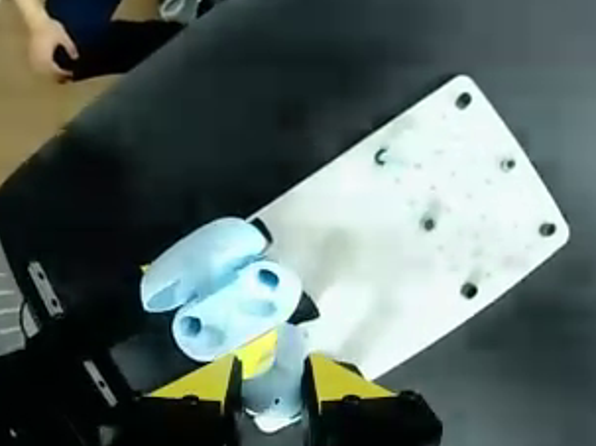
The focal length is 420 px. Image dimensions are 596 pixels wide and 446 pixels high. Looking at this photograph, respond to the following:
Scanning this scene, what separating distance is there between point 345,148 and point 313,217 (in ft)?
0.20

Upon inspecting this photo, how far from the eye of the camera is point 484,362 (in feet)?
0.98

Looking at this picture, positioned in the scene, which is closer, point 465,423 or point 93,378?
point 93,378

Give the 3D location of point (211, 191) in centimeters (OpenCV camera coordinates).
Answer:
(-7.1, -2.6, 33.7)

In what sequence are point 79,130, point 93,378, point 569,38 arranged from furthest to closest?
point 79,130 > point 569,38 > point 93,378

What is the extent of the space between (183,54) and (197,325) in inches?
11.11

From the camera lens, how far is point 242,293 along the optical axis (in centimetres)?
14.2

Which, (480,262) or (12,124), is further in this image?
(12,124)

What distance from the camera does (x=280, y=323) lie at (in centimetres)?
14.2

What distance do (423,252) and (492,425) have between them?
0.17 metres

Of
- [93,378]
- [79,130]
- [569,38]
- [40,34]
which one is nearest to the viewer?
[93,378]

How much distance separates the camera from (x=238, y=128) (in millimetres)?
335

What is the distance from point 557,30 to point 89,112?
0.45 meters

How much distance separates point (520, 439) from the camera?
0.29m

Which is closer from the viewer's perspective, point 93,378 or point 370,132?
point 93,378

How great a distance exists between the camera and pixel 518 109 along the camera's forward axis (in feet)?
0.98

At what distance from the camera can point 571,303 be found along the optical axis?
0.29 meters

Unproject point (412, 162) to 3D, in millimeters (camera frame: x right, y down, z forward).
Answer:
(86, -46, 305)

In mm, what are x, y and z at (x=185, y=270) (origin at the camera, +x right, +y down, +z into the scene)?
(-36, 15, 131)

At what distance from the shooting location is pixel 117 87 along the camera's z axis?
0.36m

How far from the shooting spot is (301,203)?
1.039 feet

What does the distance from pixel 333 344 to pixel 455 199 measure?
144 mm

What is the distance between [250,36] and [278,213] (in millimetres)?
158
